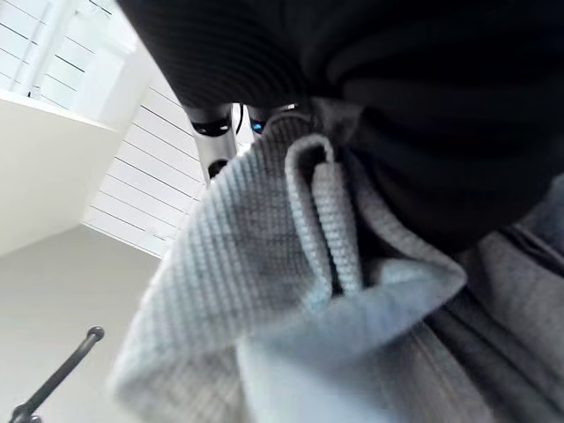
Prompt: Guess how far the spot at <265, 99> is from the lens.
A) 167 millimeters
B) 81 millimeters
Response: B

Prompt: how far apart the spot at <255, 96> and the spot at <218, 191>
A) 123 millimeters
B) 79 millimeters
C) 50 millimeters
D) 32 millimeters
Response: D

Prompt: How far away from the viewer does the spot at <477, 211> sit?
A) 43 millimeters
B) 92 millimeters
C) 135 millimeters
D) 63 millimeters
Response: D

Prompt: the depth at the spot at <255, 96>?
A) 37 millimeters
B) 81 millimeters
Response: B

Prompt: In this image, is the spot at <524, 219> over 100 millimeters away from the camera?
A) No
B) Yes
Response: A

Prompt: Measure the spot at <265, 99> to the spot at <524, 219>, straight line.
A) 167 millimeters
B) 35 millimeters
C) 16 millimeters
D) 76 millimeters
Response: D

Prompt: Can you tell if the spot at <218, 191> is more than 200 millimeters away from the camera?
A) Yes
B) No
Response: B

